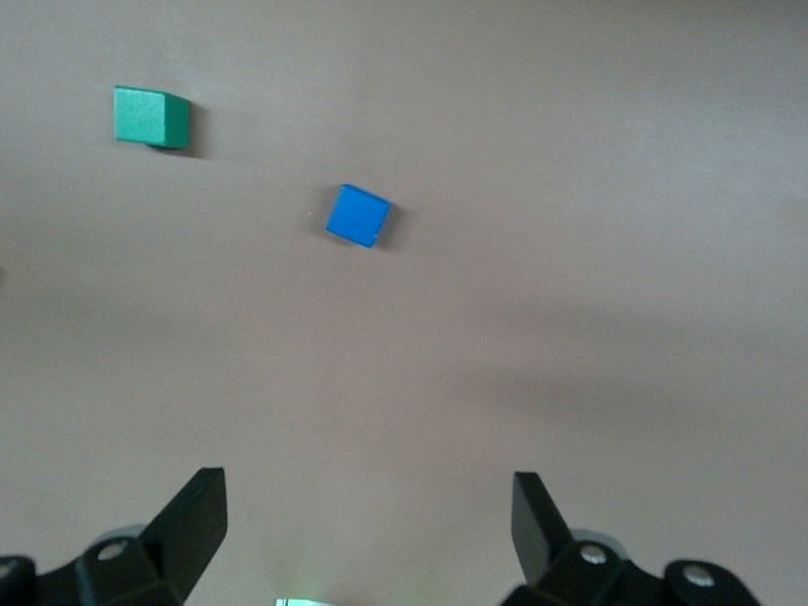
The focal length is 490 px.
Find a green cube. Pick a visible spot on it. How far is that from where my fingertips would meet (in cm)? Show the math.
Where the fingertips would meet: at (375, 482), depth ≈ 16.4 cm
Green cube: at (149, 116), depth ≈ 46.2 cm
Ahead = object depth - fingertip depth = 46.2 - 16.4 = 29.8 cm
Right of the fingertips ≈ -23.5 cm
Down from the fingertips ≈ -23.9 cm
Distance = √(ahead² + right² + down²) = √(29.8² + (-23.5)² + (-23.9)²) = 44.8 cm
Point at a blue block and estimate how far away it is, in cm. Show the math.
Pixel: (360, 211)
Edges: (347, 239), (367, 191)
Span in the image = √((367 - 347)² + (239 - 191)²) = 52 px
Physical span ≈ 5.2 cm
Depth = focal length × physical span / span in the image = 490 × 5.2 / 52 = 49.0 cm
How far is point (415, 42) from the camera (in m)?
0.492
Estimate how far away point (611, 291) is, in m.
0.553
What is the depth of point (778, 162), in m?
0.516
